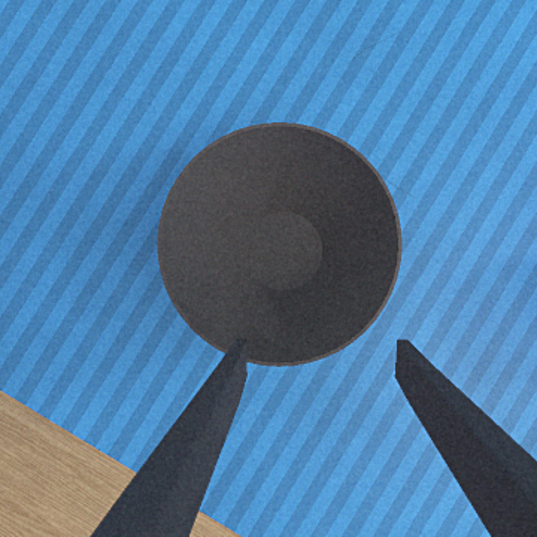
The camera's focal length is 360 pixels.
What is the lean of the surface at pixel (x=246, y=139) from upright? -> 16 degrees
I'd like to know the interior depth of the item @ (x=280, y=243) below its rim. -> 2.2 in
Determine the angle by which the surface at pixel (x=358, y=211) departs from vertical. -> 30 degrees
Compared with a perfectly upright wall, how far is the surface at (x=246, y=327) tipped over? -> 30 degrees
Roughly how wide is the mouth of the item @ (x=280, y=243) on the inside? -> 4.5 in
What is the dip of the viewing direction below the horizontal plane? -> 86 degrees
